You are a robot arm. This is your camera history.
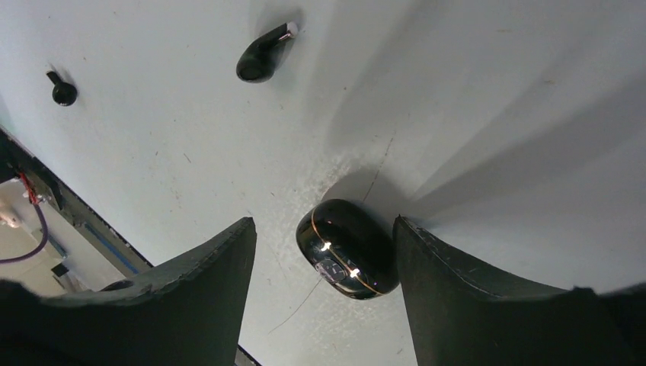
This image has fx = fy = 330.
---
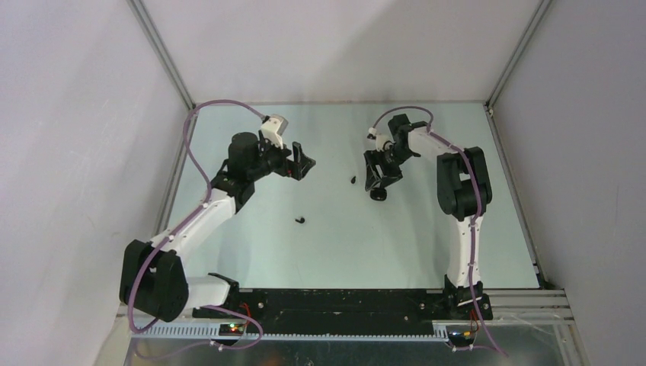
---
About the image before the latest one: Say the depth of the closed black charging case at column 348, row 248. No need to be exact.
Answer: ~14 centimeters
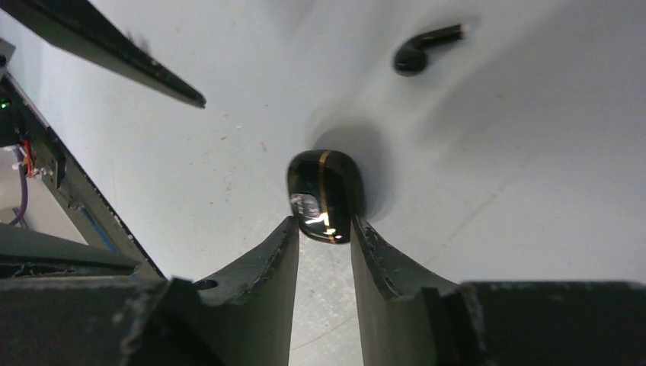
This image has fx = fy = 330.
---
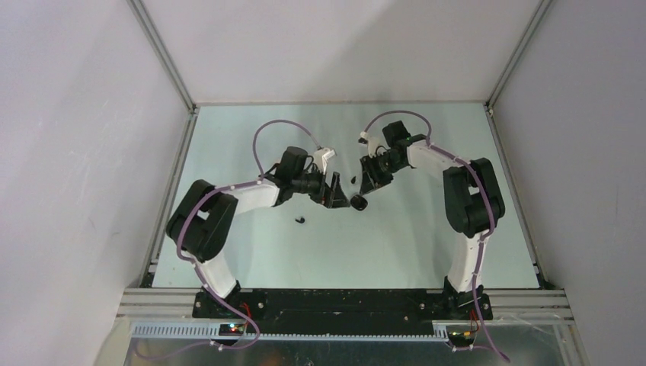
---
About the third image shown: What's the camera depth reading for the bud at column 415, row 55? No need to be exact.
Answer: ~13 centimeters
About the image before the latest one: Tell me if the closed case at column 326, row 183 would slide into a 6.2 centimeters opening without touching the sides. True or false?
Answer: True
